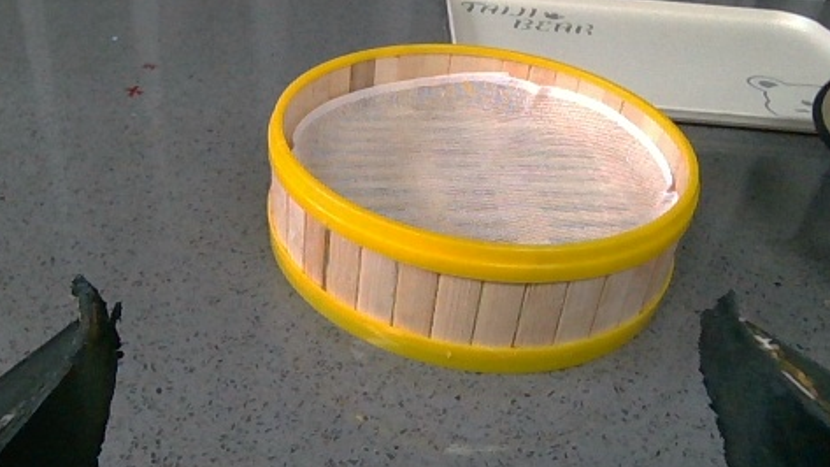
object width the basket located at (455, 299):
0.18 m
